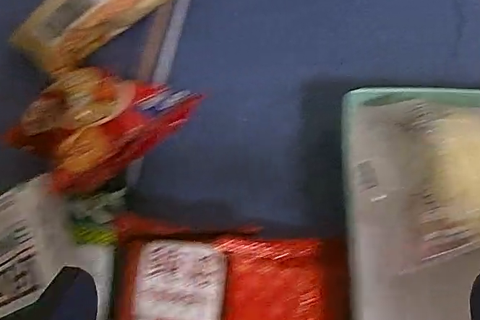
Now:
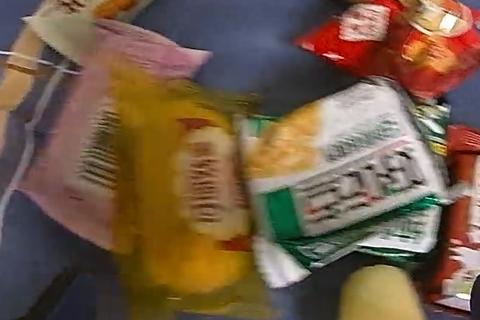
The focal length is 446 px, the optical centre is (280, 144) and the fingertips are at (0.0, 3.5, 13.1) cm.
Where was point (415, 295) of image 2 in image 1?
out of view
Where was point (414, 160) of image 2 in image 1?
[37, 264]
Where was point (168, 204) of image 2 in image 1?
out of view
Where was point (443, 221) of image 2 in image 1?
[112, 309]
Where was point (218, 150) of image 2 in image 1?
out of view
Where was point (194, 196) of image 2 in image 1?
out of view
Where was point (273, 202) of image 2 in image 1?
out of view
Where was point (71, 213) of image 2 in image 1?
out of view
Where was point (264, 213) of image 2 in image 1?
out of view
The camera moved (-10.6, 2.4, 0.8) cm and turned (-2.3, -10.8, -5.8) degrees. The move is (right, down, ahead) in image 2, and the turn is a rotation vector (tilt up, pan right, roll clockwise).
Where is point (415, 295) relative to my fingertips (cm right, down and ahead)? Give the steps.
In image 1: out of view, so can't triangulate
Estimated depth: about 15.5 cm
Right of the camera: about 5.1 cm
Down from the camera: about 5.7 cm
Offset = (right, down, depth) - fingertips = (5.1, 5.7, 15.5) - (0.0, 3.5, 13.1) = (5.1, 2.2, 2.4) cm
Between the fingers? no
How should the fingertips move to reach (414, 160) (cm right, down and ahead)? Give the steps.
In image 1: (37, 264)
Lens distortion: too large to triangulate
Estimated depth: about 14.2 cm
Right of the camera = (x - centre x) * depth / focal length = (414 - 280) * 14.2 / 446 = 4.3 cm
Down from the camera = (y - centre y) * depth / focal length = (160 - 144) * 14.2 / 446 = 0.5 cm
Offset = (right, down, depth) - fingertips = (4.3, 0.5, 14.2) - (0.0, 3.5, 13.1) = (4.3, -3.0, 1.1) cm
Between the fingers? no
